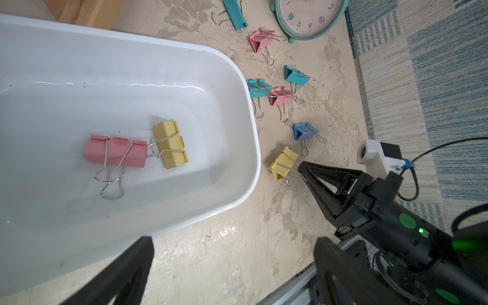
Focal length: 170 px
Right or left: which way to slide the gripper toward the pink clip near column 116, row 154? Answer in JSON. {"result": "left"}
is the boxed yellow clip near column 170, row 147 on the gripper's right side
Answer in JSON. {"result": false}
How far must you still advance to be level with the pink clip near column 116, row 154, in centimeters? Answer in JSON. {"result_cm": 8.7}
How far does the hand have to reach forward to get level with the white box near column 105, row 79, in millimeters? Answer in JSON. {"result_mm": 128}
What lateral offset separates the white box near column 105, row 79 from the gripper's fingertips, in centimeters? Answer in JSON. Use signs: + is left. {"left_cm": 13.6}
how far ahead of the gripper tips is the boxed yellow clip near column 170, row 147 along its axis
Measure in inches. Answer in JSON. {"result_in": 4.3}
